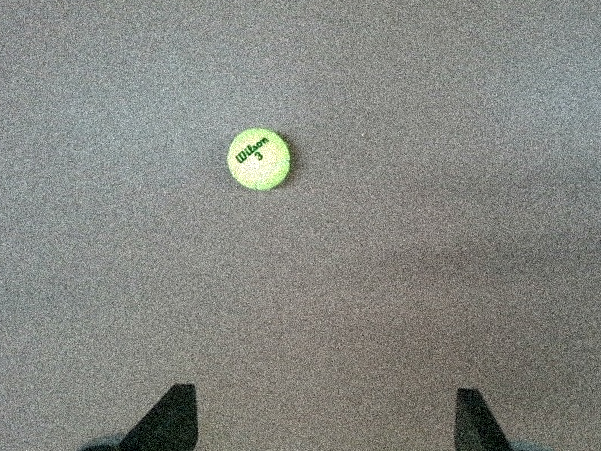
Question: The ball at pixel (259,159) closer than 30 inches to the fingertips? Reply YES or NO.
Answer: YES.

